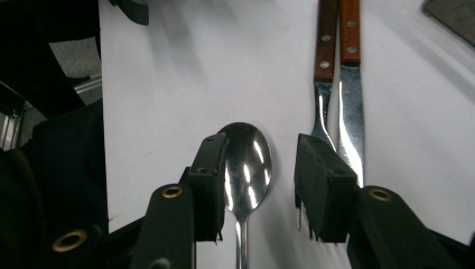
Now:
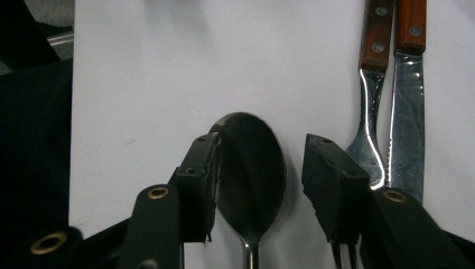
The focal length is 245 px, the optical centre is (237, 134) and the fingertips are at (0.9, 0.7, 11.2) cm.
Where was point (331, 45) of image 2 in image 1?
[292, 67]
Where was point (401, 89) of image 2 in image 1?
[346, 92]
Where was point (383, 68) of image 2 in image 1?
[330, 79]
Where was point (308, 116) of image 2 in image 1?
[279, 120]
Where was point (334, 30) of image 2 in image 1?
[294, 56]
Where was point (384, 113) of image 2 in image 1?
[333, 112]
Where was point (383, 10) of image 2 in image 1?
[328, 37]
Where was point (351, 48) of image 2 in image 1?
[307, 67]
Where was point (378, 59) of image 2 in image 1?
[325, 73]
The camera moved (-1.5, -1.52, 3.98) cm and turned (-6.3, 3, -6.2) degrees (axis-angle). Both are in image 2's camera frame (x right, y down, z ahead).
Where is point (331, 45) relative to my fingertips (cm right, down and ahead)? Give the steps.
Same point in image 1: (292, 67)
Lens distortion: small
With the camera's turn undone = (292, 67) rotated by (6.3, -3, 6.2) degrees = (289, 44)
Parallax in x = 289 - 331 = -42 px
Pixels from centre = 289 - 237 = 52 px
Depth = (focal length * move right - pixels from centre * move ahead) / parallax = (245 * (-1.5) - 52 * 3.98) / (-42) = (-367.5 - 206.96) / (-42) = -574.46 / (-42) = 13.7 cm
Right of the camera = (x - centre x) * depth / focal length = (331 - 237) * 13.7 / 245 = 5.3 cm
Down from the camera = (y - centre y) * depth / focal length = (45 - 134) * 13.7 / 245 = -5.0 cm
Offset = (right, down, depth) - fingertips = (5.3, -5.0, 13.7) - (0.9, 0.7, 11.2) = (4.4, -5.7, 2.5) cm
Between the fingers? no
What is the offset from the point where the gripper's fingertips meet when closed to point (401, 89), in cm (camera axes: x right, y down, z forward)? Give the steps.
Same point in image 1: (346, 92)
Lens distortion: small
With the camera's turn undone = (346, 92) rotated by (6.3, -3, 6.2) degrees = (339, 76)
Parallax in x = 339 - 401 = -62 px
Pixels from centre = 339 - 237 = 102 px
Depth = (focal length * move right - pixels from centre * move ahead) / parallax = (245 * (-1.5) - 102 * 3.98) / (-62) = (-367.5 - 405.96) / (-62) = -773.46 / (-62) = 12.5 cm
Right of the camera ~ 8.5 cm
Down from the camera ~ -2.4 cm
Offset = (right, down, depth) - fingertips = (8.5, -2.4, 12.5) - (0.9, 0.7, 11.2) = (7.6, -3.1, 1.3) cm
Between the fingers? no
